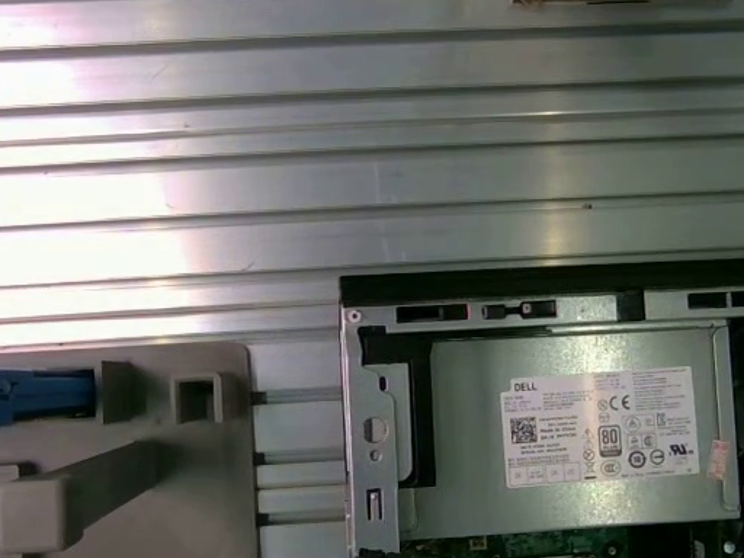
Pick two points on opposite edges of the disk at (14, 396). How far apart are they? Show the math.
Real size ≈ 2.4 cm
Edge pixels: (13, 369), (15, 422)
Size in pixels = √((15 - 13)² + (422 - 369)²) = 53 px
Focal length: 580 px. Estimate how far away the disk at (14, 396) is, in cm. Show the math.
Distance from the camera = focal length · real size / size in pixels = 580 · 2.4 / 53 = 26.3 cm
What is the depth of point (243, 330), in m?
0.380
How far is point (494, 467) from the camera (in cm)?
22.3
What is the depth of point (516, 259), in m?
0.386
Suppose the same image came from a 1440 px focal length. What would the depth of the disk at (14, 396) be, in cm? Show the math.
Distance from the camera = focal length · real size / size in pixels = 1440 · 2.4 / 53 = 65.2 cm
